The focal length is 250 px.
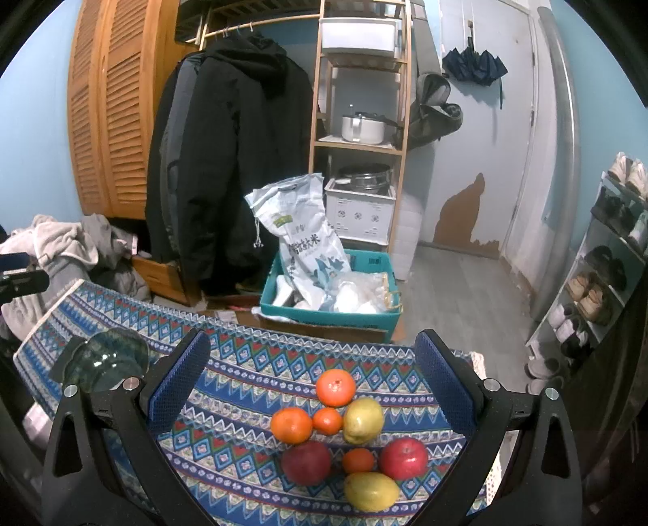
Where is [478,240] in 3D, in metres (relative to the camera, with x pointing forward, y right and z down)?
(1.493, 1.176, -0.151)

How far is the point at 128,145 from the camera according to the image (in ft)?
2.179

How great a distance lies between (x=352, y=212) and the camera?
771 millimetres

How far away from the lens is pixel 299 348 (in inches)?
17.92

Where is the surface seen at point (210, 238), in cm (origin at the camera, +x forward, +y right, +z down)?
(69.4, -30.2, -6.8)

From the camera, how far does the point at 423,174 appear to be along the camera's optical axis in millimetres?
967

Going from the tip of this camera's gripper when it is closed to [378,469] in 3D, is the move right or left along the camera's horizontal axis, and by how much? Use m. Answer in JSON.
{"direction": "right", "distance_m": 0.100}

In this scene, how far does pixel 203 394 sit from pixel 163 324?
216 millimetres

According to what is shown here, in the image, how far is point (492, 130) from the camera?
108.8 cm

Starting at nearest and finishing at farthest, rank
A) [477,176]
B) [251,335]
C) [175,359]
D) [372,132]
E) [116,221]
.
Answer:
1. [175,359]
2. [251,335]
3. [372,132]
4. [116,221]
5. [477,176]

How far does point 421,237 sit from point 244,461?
163.1cm

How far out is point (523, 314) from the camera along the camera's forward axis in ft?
3.353

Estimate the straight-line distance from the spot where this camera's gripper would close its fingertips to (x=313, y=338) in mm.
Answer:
381

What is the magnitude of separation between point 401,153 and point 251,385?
0.721 meters

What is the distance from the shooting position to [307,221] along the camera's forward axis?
69.1cm

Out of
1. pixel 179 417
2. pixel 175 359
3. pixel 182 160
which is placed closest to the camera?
pixel 175 359

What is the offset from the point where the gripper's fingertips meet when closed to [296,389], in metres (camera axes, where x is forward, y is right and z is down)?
(0.274, -0.031, 0.191)

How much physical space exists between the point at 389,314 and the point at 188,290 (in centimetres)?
84.4

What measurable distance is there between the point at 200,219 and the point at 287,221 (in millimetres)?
247

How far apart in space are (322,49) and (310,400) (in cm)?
91.3

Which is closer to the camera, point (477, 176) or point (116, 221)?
point (116, 221)

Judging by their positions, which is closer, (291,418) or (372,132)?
(291,418)

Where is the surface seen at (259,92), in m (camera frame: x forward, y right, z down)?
(0.606, -0.160, -0.502)

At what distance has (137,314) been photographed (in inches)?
19.59

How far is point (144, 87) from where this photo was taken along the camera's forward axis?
0.531 m

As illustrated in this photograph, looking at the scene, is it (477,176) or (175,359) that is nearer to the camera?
(175,359)

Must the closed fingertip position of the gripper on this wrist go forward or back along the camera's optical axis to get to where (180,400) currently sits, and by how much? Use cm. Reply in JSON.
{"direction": "back", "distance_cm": 5.5}
